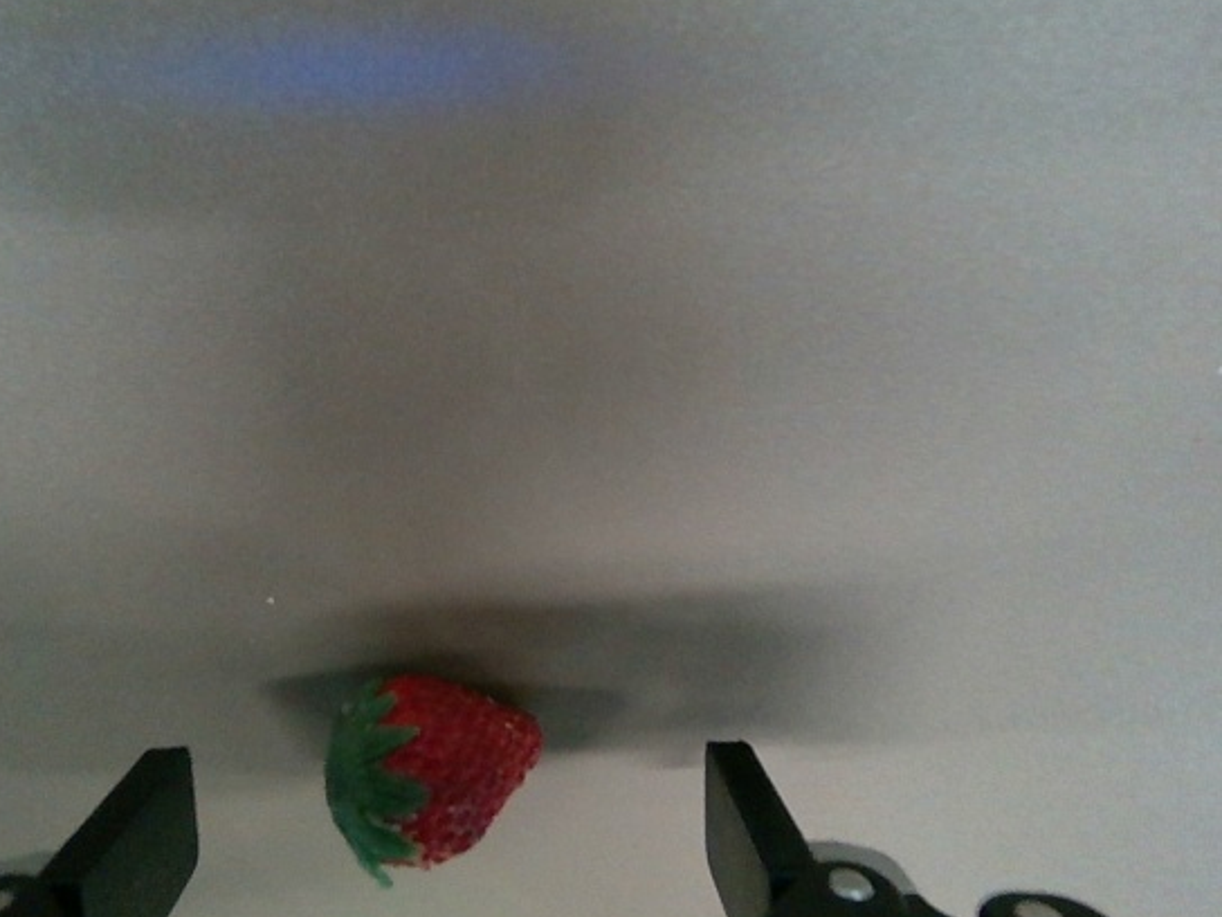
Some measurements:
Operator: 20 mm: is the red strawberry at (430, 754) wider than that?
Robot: yes
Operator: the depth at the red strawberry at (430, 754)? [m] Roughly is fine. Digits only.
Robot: 0.14
